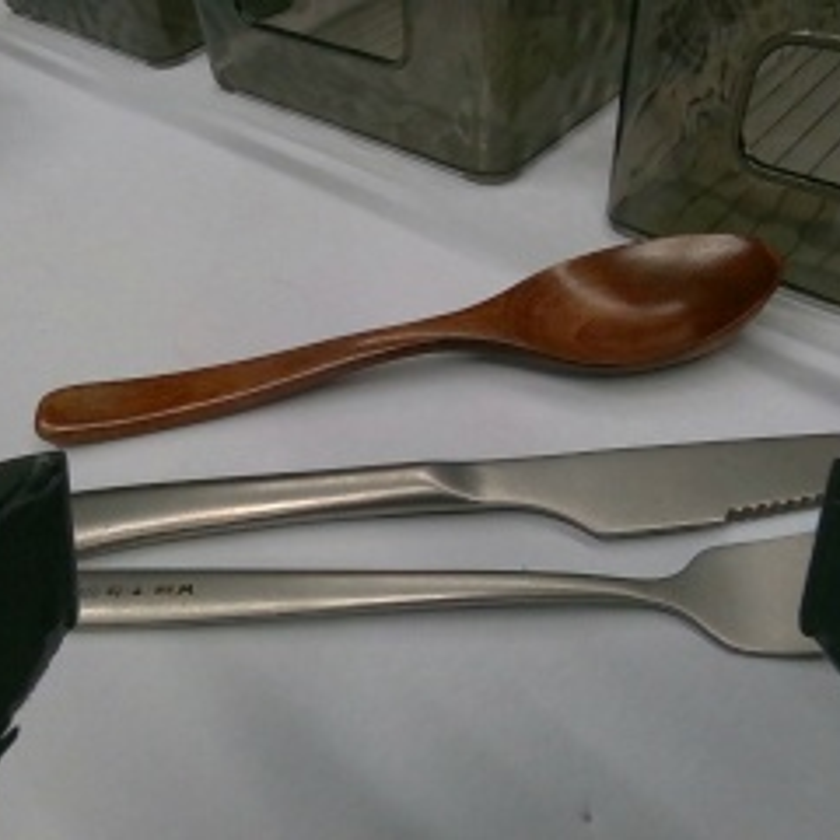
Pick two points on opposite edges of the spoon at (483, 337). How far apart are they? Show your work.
Actual span ≈ 18.0 cm
Edge pixels: (36, 428), (777, 279)
Span in the image = sqrt((777 - 36)^2 + (428 - 279)^2) = 756 px
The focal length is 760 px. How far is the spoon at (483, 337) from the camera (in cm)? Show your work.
Depth = focal length * actual span / span in the image = 760 * 18.0 / 756 = 18.1 cm
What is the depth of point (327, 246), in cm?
23.1
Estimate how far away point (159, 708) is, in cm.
14.1
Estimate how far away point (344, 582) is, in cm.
15.1
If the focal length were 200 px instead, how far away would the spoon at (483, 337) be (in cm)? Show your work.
Depth = focal length * actual span / span in the image = 200 * 18.0 / 756 = 4.8 cm
